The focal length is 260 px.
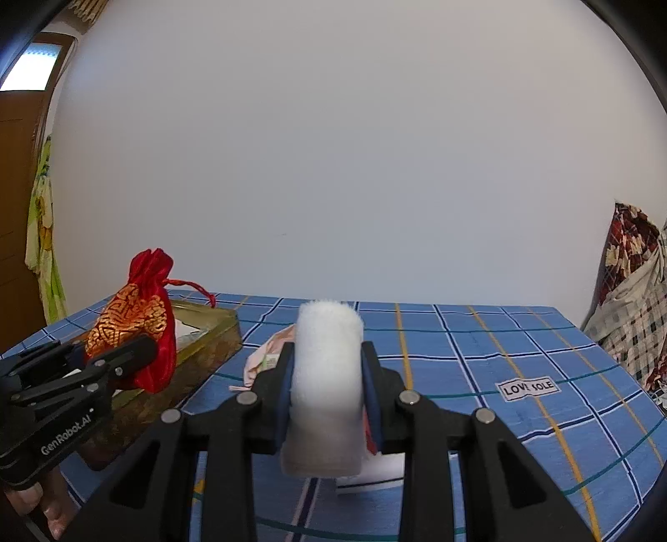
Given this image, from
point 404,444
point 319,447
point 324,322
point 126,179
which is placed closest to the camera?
point 404,444

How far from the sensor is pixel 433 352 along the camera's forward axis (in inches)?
13.00

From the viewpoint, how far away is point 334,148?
0.46m

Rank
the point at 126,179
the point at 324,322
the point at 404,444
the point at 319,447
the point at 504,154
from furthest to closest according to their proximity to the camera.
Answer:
the point at 126,179 → the point at 504,154 → the point at 324,322 → the point at 319,447 → the point at 404,444

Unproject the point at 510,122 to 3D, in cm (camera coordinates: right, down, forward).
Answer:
(38.9, -35.0, 36.4)

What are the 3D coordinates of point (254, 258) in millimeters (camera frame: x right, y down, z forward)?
(-161, -63, 551)

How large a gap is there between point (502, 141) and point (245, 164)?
550 mm

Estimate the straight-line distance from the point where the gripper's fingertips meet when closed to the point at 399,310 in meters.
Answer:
0.37

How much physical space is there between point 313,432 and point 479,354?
1.024 feet

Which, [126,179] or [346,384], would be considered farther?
[126,179]

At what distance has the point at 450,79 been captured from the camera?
1.180ft

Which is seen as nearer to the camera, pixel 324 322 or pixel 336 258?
pixel 324 322

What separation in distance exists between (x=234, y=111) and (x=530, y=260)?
74.5 centimetres

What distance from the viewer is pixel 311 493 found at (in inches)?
5.62

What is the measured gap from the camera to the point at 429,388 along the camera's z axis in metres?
0.26

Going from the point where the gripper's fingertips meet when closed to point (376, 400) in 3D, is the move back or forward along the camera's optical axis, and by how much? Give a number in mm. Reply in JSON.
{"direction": "back", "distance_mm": 46}

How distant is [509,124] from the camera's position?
0.37 m

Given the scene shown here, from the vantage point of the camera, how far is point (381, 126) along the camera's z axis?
1.406 feet

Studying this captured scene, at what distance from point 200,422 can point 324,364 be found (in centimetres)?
5.5

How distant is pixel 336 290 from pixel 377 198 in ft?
0.68

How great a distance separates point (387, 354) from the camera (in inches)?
12.98

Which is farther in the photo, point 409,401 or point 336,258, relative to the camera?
point 336,258

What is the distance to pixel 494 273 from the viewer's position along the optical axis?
483mm

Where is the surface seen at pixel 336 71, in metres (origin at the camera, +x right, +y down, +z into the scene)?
(0.017, -0.444, 0.396)

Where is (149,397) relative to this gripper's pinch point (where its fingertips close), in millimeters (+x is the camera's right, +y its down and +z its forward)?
(-166, 65, 52)

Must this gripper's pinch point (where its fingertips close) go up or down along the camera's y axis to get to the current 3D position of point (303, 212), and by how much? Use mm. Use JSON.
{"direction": "up", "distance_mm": 186}

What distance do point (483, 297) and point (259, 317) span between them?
1.544 feet
